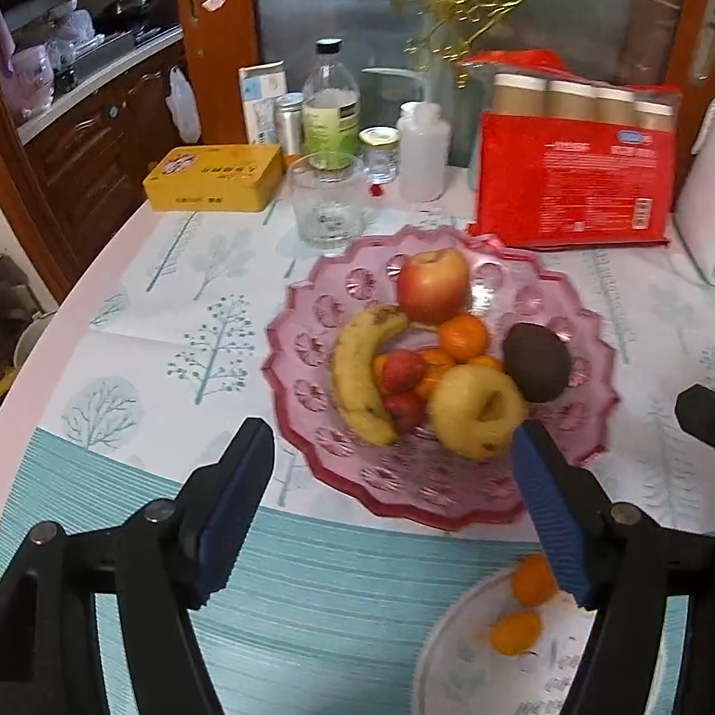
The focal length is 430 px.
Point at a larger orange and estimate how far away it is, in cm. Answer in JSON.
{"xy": [461, 337], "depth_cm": 36.5}
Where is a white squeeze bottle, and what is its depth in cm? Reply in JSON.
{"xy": [426, 135], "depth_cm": 48.5}
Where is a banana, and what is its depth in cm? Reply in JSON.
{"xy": [372, 327], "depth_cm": 35.2}
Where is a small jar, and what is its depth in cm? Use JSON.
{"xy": [520, 94], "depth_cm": 39.2}
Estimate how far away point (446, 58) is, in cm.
52.7
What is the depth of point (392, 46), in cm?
53.4
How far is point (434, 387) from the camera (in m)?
0.33
